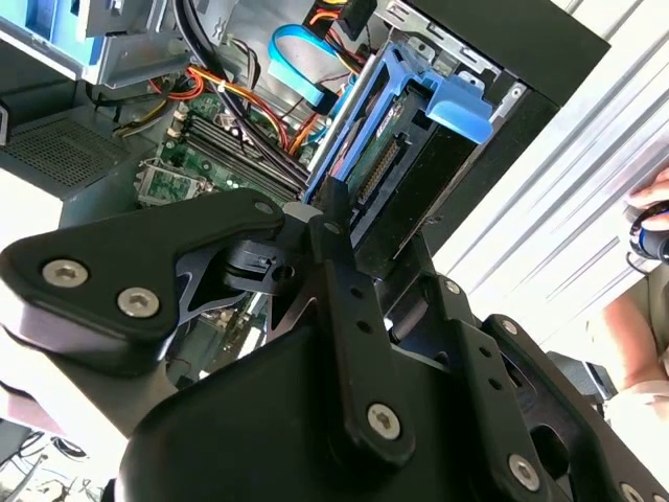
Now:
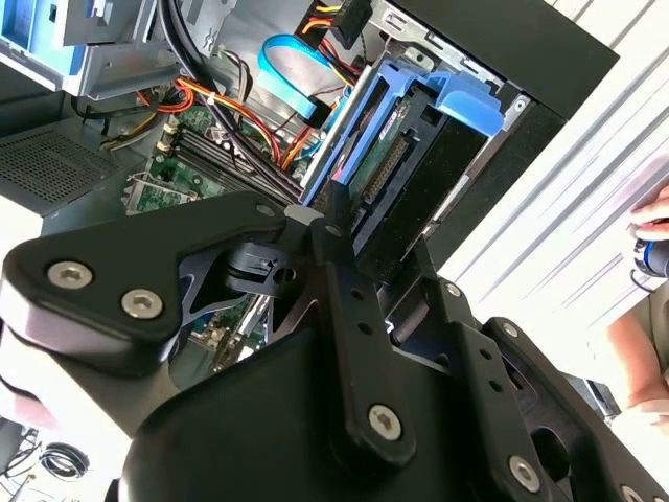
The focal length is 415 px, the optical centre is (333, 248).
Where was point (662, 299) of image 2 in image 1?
[660, 282]
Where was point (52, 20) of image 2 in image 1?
[75, 12]
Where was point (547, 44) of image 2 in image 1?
[542, 34]
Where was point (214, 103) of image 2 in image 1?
[224, 90]
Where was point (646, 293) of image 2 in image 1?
[642, 275]
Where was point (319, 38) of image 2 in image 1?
[326, 28]
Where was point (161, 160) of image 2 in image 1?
[171, 146]
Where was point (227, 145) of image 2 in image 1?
[235, 132]
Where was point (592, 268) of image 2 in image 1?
[589, 251]
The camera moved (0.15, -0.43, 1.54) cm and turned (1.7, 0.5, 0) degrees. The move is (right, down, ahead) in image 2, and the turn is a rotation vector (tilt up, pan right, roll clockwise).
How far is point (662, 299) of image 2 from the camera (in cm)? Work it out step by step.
In image 1: (660, 282)
Lens distortion: small
With the camera's turn undone = (660, 282) rotated by (-1.7, -0.5, 0) degrees = (655, 294)
Parallax in x = 655 - 662 = -7 px, too small to triangulate
Estimated depth ≈ 64.5 cm
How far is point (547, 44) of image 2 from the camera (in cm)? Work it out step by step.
In image 1: (542, 34)
Lens distortion: small
With the camera's turn undone = (542, 34) rotated by (-1.7, -0.5, 0) degrees = (534, 50)
Parallax in x = 534 - 547 = -13 px
Pixels from centre = 534 - 333 = 201 px
Depth = (focal length · move right - pixels from centre · move ahead) / parallax = (415 · 0.15 - 201 · 1.54) / (-13) = (62.25 - 309.54) / (-13) = -247.29 / (-13) = 19.0 cm
